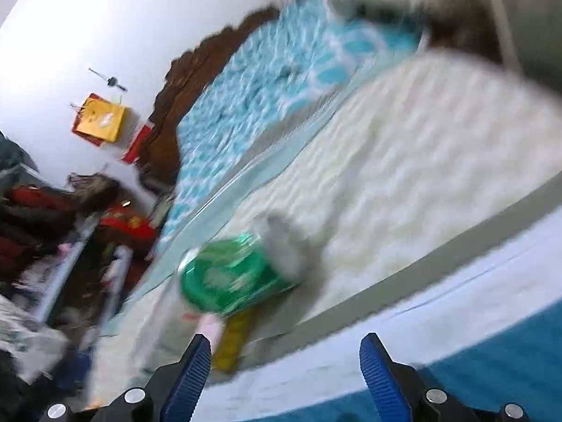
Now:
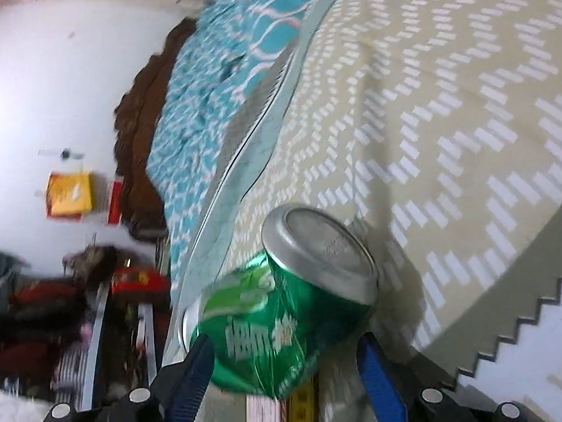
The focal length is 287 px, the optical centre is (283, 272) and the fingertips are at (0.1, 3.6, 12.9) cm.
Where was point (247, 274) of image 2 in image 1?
[233, 244]
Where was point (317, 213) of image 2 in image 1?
[287, 226]
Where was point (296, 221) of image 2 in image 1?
[274, 225]
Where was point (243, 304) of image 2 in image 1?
[222, 260]
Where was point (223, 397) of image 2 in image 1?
[182, 307]
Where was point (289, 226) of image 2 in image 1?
[270, 226]
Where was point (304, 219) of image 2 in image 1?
[274, 227]
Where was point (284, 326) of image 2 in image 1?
[240, 281]
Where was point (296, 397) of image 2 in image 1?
[229, 330]
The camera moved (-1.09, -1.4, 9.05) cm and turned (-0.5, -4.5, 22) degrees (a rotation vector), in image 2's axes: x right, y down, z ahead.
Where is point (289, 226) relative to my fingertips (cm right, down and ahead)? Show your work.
In image 1: (270, 226)
Lens distortion: too large to triangulate
Depth by eye ≈ 11.3 cm
Right of the camera = (x - centre x) · depth / focal length = (289 - 283) · 11.3 / 287 = 0.2 cm
Down from the camera = (y - centre y) · depth / focal length = (226 - 272) · 11.3 / 287 = -1.8 cm
From the fingertips = (right, down, depth) - fingertips = (0.2, -1.8, 11.3) - (0.1, 3.6, 12.9) = (0.1, -5.4, -1.6) cm
Between the fingers? no
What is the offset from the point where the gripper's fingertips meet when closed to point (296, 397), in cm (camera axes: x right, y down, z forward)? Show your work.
In image 1: (229, 330)
Lens distortion: too large to triangulate
Depth by eye ≈ 14.6 cm
Right of the camera ≈ 0.7 cm
Down from the camera ≈ 6.8 cm
From the fingertips = (right, down, depth) - fingertips = (0.7, 6.8, 14.6) - (0.1, 3.6, 12.9) = (0.6, 3.2, 1.7) cm
Between the fingers? no
